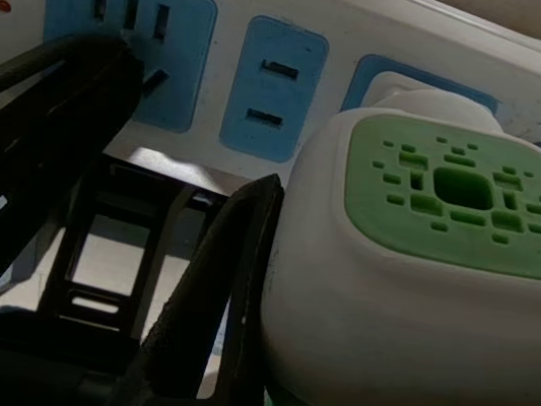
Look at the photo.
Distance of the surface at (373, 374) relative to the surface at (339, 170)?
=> 3 centimeters
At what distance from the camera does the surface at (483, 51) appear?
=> 17 centimeters
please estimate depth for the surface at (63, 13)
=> 18 centimeters
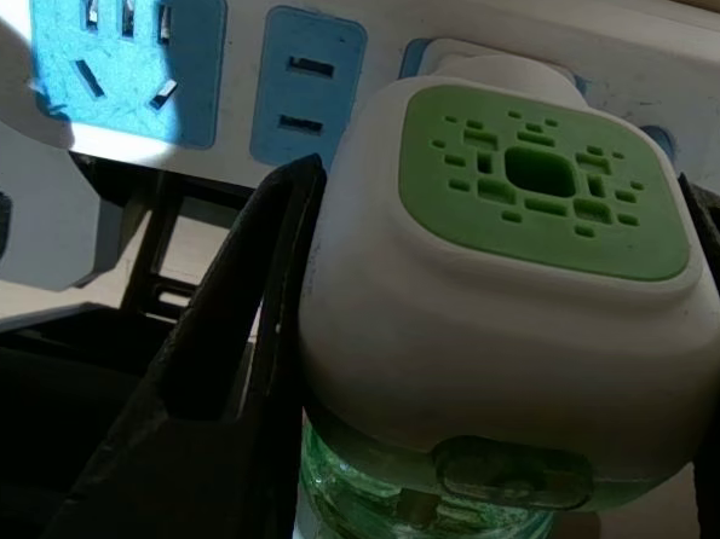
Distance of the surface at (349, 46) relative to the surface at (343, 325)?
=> 7 centimeters
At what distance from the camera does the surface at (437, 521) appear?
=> 10 centimeters
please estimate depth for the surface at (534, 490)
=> 9 centimeters
